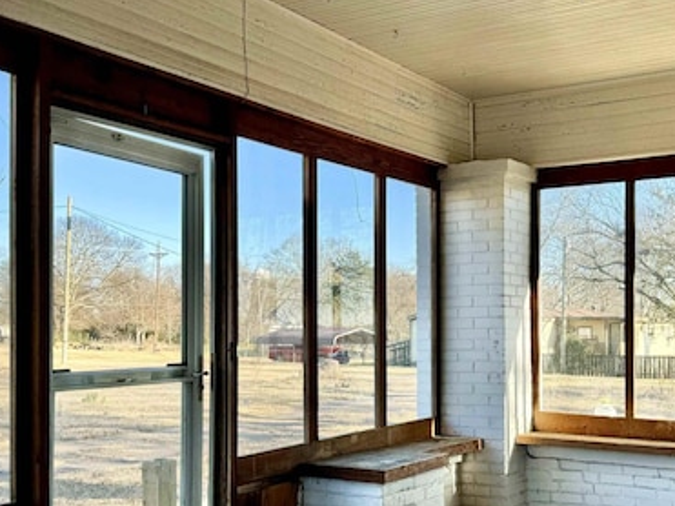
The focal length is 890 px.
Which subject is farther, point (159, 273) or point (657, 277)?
point (657, 277)

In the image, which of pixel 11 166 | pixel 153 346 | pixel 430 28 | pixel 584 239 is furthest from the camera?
pixel 584 239

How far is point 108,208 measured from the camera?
3.99 meters

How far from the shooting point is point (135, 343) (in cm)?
407

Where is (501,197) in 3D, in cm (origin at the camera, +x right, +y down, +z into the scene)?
(112, -37, 605)

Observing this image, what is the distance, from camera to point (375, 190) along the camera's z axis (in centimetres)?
577

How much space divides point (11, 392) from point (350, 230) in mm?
2566

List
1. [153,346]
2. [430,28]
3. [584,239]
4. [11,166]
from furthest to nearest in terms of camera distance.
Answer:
[584,239]
[430,28]
[153,346]
[11,166]

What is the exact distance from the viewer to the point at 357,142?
18.2ft

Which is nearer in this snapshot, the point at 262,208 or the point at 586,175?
the point at 262,208

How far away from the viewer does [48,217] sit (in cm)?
358

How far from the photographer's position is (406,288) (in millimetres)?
5988

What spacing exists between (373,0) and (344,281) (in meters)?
1.66

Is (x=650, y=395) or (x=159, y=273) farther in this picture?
(x=650, y=395)

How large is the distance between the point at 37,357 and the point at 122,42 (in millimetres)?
1365

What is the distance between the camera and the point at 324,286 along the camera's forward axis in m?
5.26

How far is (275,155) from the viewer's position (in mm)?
4951

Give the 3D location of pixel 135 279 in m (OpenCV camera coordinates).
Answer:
(-0.93, 0.12, 4.11)

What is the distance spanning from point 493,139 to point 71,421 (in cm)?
383

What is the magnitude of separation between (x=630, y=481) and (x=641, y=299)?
1.21 metres

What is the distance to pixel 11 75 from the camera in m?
3.54

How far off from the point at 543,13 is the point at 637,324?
2255 millimetres

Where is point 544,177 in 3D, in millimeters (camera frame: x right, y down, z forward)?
(1478, -534, 6332)
